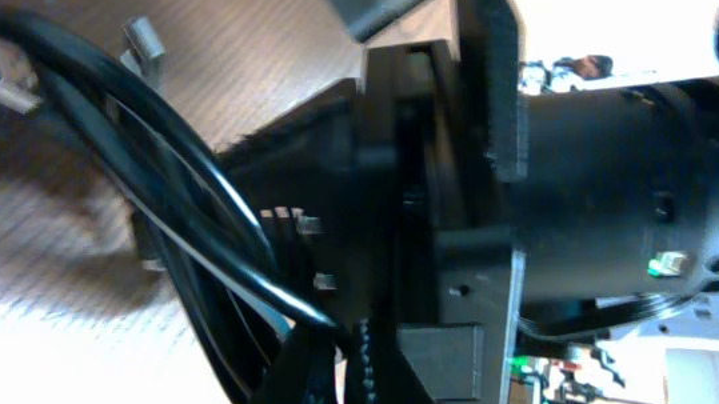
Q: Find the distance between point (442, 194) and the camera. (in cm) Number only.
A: 9.0
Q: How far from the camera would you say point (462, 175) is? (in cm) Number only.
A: 9.2
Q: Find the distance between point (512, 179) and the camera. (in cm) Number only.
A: 9.5
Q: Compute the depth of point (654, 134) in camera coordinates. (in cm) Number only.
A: 9.8
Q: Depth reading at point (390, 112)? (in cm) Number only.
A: 10.3
